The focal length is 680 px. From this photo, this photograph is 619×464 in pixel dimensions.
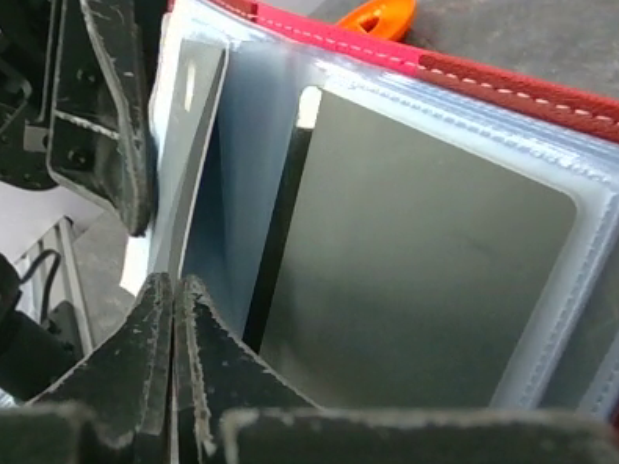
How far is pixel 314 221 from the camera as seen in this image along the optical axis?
0.15 metres

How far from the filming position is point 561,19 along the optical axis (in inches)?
19.55

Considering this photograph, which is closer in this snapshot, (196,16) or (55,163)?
(196,16)

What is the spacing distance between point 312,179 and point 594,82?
34.5cm

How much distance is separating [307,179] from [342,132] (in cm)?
1.3

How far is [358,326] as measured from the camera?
143 millimetres

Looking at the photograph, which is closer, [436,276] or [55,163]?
[436,276]

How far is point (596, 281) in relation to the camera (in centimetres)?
11.5

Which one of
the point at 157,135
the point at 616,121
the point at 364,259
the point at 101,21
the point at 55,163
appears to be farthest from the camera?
the point at 55,163

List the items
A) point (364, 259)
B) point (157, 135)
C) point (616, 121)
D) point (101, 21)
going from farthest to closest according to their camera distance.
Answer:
point (101, 21)
point (157, 135)
point (364, 259)
point (616, 121)

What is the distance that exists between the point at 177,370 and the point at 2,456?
62 mm

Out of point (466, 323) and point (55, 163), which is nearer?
point (466, 323)

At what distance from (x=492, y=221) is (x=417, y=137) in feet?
0.07

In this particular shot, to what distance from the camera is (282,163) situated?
0.15 metres

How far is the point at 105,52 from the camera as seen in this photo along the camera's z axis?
0.21 m

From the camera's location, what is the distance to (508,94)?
12.3 cm

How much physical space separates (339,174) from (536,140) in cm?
3.8

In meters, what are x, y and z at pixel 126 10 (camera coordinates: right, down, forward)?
(-0.060, -0.073, 0.214)

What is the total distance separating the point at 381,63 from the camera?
0.13 metres

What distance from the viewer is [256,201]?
0.16 meters

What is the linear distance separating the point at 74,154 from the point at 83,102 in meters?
0.02

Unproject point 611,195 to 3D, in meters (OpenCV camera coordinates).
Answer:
(0.044, -0.006, 0.111)

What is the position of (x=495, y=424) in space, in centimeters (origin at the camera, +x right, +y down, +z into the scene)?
(0.9, 1.0, 3.7)
